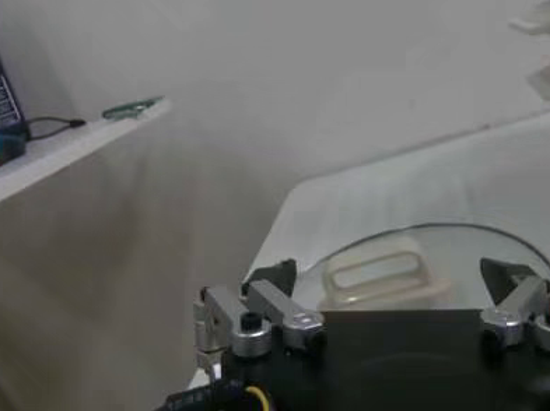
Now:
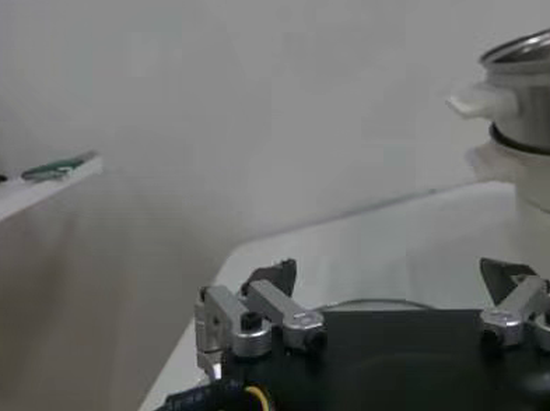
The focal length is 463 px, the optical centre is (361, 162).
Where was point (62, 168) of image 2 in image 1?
[138, 107]
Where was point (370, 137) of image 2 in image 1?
[425, 74]
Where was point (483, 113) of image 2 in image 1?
[549, 29]
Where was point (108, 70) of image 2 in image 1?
[170, 16]
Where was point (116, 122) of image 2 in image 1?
[180, 67]
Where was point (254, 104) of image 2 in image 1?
[309, 44]
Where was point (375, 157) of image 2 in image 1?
[430, 94]
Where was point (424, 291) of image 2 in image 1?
[485, 215]
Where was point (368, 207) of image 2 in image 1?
[423, 144]
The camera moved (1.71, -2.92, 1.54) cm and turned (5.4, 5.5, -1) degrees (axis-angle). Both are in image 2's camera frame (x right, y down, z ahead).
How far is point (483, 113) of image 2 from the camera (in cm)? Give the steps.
In image 1: (549, 29)
Lens distortion: small
Without the rotation = (549, 29) rotated by (-5.4, -5.5, 1) degrees = (497, 81)
Shift in y = 81 - 113 = -32 px
Pixels from centre = 81 - 162 = -81 px
Depth = (focal length * move down - pixels from centre * move ahead) / shift = (463 * (-2.92) - (-81) * 1.54) / (-32) = (-1351.96 - (-124.74)) / (-32) = -1227.22 / (-32) = 38.4 cm
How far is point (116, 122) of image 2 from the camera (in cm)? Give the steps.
In image 1: (180, 67)
Lens distortion: small
Without the rotation = (180, 67) rotated by (-5.4, -5.5, 1) degrees = (131, 105)
Shift in y = 105 - 122 = -17 px
Pixels from centre = 105 - 162 = -57 px
Depth = (focal length * move down - pixels from centre * move ahead) / shift = (463 * (-2.92) - (-57) * 1.54) / (-17) = (-1351.96 - (-87.78)) / (-17) = -1264.18 / (-17) = 74.4 cm
